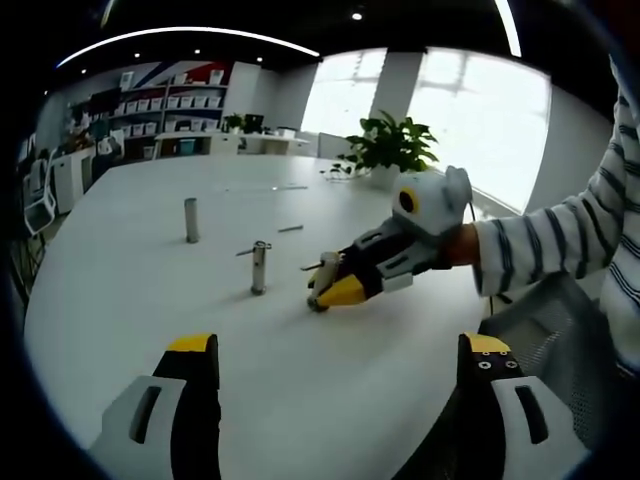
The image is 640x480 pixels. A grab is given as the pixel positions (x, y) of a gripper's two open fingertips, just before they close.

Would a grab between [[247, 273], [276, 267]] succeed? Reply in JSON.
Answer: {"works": true}

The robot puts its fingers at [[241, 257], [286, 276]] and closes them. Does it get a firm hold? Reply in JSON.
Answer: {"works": true}

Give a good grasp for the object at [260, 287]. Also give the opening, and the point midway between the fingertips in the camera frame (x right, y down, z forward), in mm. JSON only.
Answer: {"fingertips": [[251, 259], [269, 276]], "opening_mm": 34, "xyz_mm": [-80, 25, 217]}

